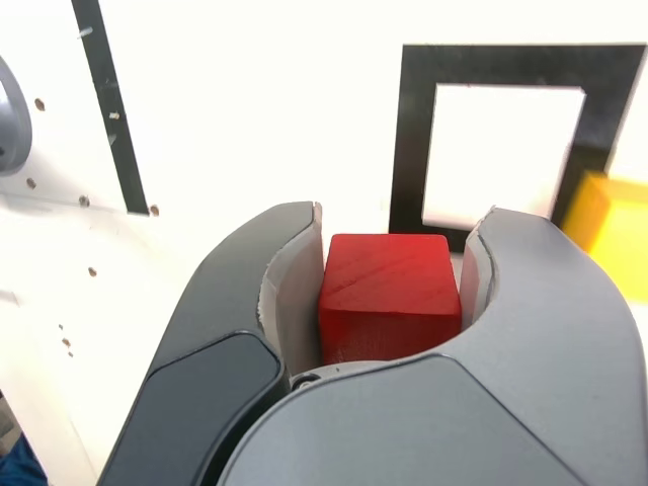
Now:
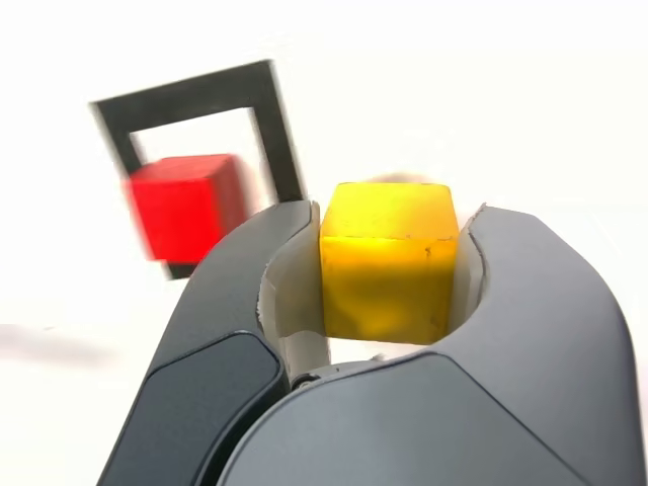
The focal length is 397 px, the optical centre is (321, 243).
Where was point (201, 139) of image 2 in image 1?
[514, 113]
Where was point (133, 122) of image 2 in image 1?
[447, 76]
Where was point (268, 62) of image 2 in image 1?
[647, 47]
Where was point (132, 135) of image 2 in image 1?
[437, 89]
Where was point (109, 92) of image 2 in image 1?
[438, 39]
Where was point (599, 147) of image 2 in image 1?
out of view
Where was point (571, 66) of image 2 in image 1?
out of view
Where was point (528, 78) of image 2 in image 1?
out of view
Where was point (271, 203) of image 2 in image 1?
[555, 198]
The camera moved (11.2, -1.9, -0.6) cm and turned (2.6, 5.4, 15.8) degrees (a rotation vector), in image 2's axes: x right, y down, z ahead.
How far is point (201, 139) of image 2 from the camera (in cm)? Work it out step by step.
In image 1: (514, 113)
Lens distortion: small
Corrected for the turn = (514, 113) rotated by (-2.6, -5.4, -15.8) degrees = (430, 97)
Shift in x = 430 - 201 = 229 px
Pixels from centre = 430 - 321 = 109 px
Depth = (focal length * move right - pixels from centre * move ahead) / shift = (397 * 11.2 - 109 * (-0.6)) / 229 = (4446.4 - (-65.4)) / 229 = 4511.8 / 229 = 19.7 cm
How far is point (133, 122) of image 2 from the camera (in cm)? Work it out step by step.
In image 1: (447, 76)
Lens distortion: small
Corrected for the turn = (447, 76) rotated by (-2.6, -5.4, -15.8) degrees = (360, 78)
Shift in x = 360 - 133 = 227 px
Pixels from centre = 360 - 321 = 39 px
Depth = (focal length * move right - pixels from centre * move ahead) / shift = (397 * 11.2 - 39 * (-0.6)) / 227 = (4446.4 - (-23.4)) / 227 = 4469.8 / 227 = 19.7 cm
